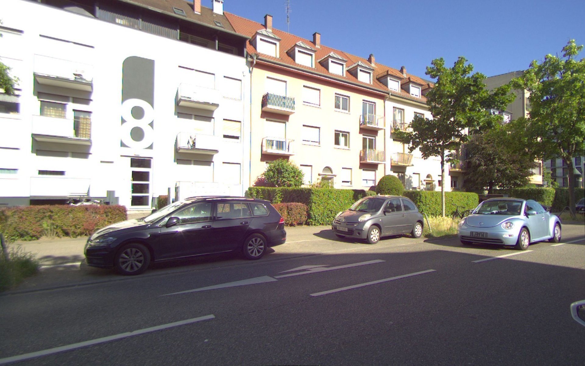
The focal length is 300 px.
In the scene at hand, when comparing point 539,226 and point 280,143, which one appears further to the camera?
point 280,143

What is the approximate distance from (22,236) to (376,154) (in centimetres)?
2351

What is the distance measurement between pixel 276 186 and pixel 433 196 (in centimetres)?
983

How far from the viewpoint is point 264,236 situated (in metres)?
7.60

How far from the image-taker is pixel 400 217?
10580 millimetres

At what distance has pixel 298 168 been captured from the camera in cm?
1959

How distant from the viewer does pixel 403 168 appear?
1152 inches

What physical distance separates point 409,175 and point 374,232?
22.0 meters

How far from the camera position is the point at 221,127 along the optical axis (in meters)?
19.8

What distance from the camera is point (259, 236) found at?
7.43 metres

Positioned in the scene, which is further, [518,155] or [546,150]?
[518,155]

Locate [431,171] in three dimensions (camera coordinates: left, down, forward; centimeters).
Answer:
(-1444, -134, 3164)

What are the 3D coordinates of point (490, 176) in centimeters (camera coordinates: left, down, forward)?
(-2028, -91, 3110)

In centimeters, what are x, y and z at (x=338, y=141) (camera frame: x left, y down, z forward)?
(-373, -360, 2557)

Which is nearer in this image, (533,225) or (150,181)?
(533,225)

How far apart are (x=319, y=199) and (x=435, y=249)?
6.55 m

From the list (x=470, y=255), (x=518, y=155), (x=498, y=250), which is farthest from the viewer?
(x=518, y=155)

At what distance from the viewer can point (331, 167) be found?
964 inches

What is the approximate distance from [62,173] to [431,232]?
58.5 ft

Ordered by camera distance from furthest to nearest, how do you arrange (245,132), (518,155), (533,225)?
(518,155) > (245,132) > (533,225)

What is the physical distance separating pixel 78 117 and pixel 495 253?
19281 mm

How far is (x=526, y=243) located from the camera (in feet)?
28.5

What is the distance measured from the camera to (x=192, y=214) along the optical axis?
8.08 m
